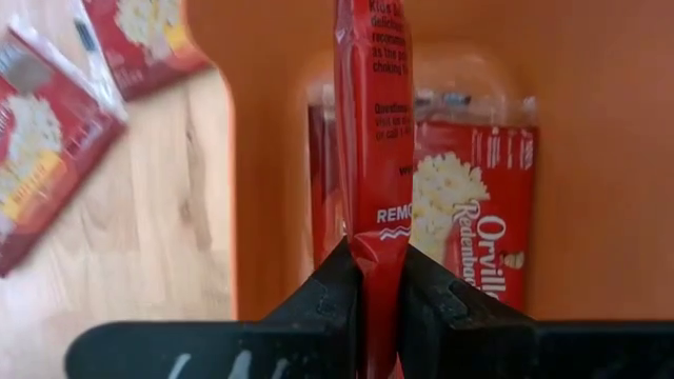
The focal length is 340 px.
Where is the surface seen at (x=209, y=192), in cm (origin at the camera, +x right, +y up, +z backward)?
(-9.6, 0.0, -25.1)

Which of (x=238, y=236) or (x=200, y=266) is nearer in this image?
(x=238, y=236)

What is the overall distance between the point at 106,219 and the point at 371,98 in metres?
0.271

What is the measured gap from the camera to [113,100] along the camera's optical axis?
242 millimetres

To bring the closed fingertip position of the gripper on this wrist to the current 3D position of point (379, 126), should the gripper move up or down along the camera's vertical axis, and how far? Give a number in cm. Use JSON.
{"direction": "up", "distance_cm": 3.2}

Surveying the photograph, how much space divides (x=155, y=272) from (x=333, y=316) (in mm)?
251

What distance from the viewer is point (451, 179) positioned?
0.600 ft

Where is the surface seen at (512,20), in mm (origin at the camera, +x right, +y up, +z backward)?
(86, 86, -168)

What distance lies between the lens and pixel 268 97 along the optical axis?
0.655 ft

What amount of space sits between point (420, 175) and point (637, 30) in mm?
102

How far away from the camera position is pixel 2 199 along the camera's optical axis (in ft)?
0.824

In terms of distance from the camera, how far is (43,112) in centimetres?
24.3

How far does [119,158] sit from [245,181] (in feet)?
0.437

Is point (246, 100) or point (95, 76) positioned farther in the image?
point (95, 76)

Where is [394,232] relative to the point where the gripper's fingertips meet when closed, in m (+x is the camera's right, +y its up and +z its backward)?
(0.001, 0.011, 0.037)

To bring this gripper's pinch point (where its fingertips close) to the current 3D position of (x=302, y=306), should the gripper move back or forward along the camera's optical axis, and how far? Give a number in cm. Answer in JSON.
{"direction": "back", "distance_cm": 4.8}

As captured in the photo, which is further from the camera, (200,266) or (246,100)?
(200,266)

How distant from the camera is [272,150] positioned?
211mm

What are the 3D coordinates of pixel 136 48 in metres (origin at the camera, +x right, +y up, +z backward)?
(-0.139, 0.098, -0.230)

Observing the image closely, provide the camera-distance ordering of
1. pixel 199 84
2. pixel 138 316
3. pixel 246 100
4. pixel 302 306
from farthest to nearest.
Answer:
pixel 138 316
pixel 199 84
pixel 246 100
pixel 302 306

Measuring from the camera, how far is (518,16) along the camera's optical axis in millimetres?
164

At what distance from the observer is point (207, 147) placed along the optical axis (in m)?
0.247

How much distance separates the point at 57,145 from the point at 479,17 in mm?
294

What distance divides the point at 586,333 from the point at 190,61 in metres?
0.251

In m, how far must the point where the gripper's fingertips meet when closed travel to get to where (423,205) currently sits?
0.083

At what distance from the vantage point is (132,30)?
229mm

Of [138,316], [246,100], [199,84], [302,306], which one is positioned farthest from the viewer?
[138,316]
